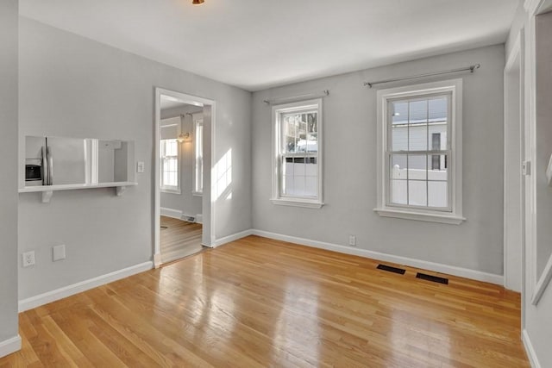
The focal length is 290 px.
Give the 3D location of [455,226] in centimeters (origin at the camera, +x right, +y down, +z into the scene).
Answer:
(205, 48, 329)

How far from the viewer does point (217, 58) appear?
3430mm

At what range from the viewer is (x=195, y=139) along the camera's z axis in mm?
6188

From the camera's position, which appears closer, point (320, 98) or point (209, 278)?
point (209, 278)

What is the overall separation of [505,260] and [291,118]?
330 cm

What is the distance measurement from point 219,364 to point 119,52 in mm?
3194

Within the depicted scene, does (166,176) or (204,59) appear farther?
(166,176)

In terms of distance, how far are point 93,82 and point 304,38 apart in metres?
2.18

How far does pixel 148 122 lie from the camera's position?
3.44 m

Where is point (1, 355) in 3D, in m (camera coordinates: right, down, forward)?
(-1.79, 1.12, 1.88)

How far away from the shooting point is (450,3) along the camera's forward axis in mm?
2312

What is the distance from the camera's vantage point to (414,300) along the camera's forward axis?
2691 millimetres

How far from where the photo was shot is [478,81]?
10.2ft

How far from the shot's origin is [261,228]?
5020 mm

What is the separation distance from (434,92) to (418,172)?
96 centimetres

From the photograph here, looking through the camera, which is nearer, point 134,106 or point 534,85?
point 534,85

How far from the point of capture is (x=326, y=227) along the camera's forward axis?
4.26m

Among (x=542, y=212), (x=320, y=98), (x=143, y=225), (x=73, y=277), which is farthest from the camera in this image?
(x=320, y=98)

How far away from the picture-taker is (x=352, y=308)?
2.53 metres

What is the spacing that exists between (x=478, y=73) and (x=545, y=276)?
239 centimetres

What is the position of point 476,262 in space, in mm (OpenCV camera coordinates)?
(2211, 865, 3178)

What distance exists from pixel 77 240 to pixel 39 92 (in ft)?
4.61

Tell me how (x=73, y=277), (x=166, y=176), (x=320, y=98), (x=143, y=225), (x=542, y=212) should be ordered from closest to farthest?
(x=542, y=212), (x=73, y=277), (x=143, y=225), (x=320, y=98), (x=166, y=176)
